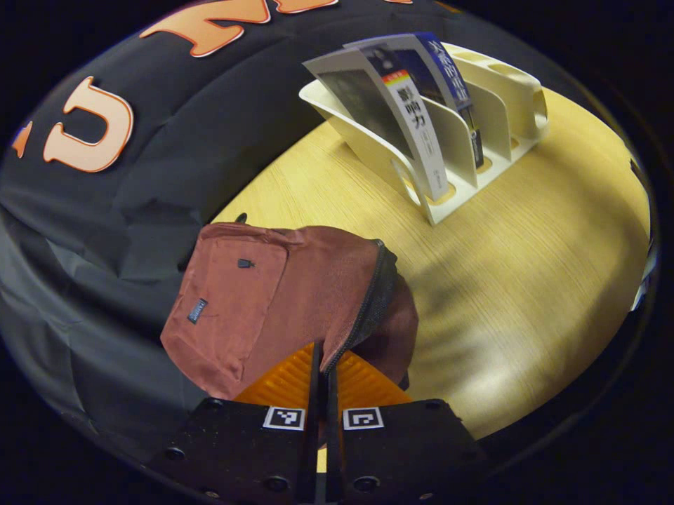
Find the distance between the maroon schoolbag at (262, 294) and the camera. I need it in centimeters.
29.1 centimeters
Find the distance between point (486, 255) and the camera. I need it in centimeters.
23.4 centimeters
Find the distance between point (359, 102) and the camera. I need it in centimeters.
21.5 centimeters
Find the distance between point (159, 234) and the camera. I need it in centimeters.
52.4 centimeters
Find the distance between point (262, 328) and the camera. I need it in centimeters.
26.8 centimeters
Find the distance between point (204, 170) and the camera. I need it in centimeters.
48.0 centimeters
